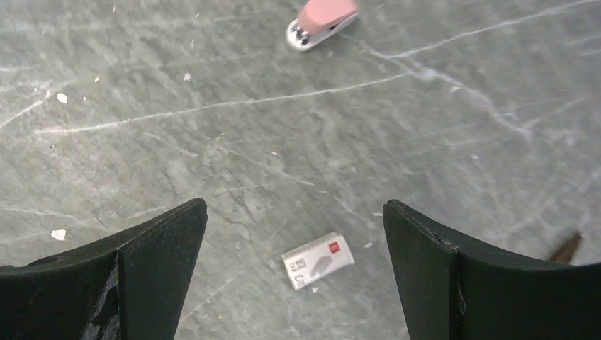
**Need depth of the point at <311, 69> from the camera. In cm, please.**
28.8 centimeters from the camera.

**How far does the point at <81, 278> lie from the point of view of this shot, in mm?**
Around 68 millimeters.

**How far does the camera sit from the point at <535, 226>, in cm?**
Approximately 35.7 centimeters.

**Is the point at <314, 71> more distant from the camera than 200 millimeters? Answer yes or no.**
Yes

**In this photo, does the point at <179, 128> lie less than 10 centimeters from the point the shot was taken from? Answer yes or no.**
No

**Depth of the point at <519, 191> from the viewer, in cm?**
35.0 centimeters.

